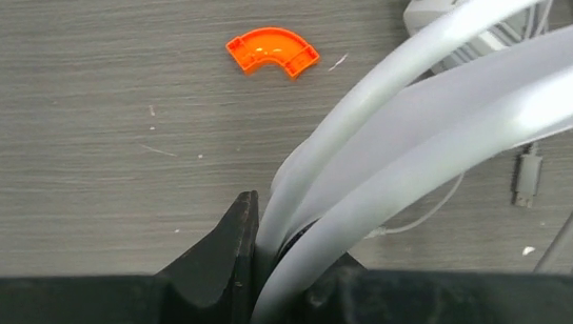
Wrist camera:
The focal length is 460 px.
(1) What's the depth of point column 514, row 35 in this frame, in mm? Digits only.
Solution: 333
(2) What's the depth of point column 89, row 71 in this frame, in mm? Digits only.
Solution: 451
(3) What's the depth of point column 311, row 69 in this frame, in mm? Digits only.
Solution: 440
(4) What's the depth of point column 412, row 225 in this frame, in mm? Digits only.
Solution: 416
(5) What's the depth of point column 156, row 67 in this frame, in mm? Digits only.
Solution: 448
